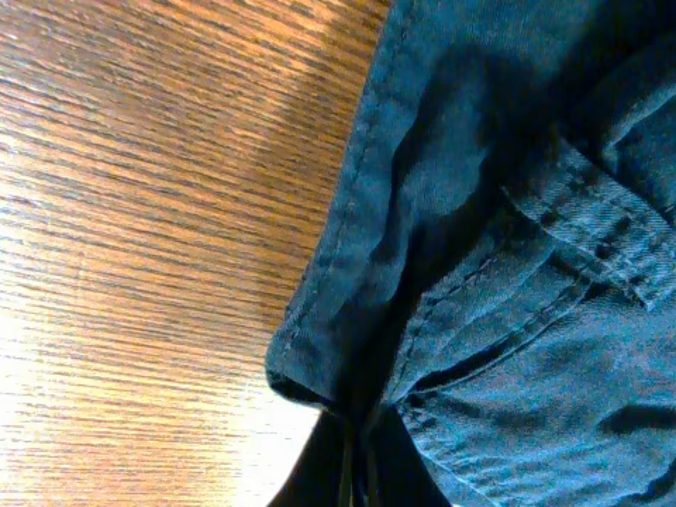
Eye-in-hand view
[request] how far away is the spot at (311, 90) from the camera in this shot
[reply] 67 mm
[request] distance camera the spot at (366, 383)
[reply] 89 mm
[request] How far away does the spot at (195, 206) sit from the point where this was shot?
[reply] 73 mm
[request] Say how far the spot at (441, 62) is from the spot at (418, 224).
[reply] 27 mm
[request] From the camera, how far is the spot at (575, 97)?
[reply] 73 mm
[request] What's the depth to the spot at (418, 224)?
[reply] 80 mm
